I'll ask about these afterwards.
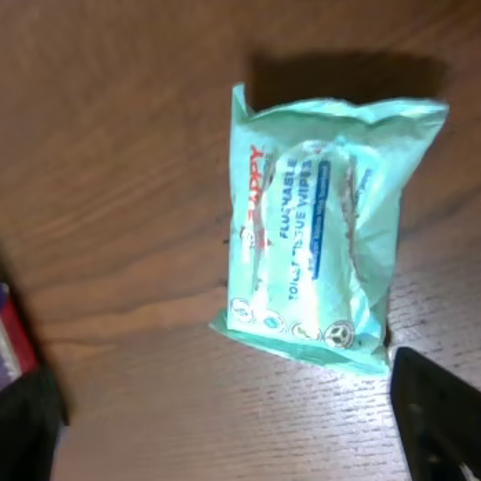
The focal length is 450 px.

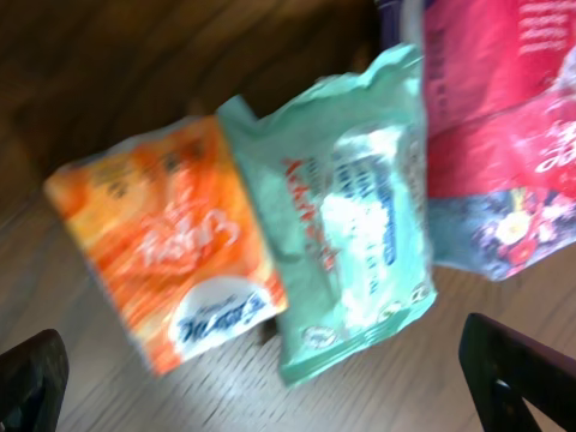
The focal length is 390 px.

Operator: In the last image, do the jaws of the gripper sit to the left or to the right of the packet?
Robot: Right
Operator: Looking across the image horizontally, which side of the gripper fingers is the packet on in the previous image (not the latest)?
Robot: Right
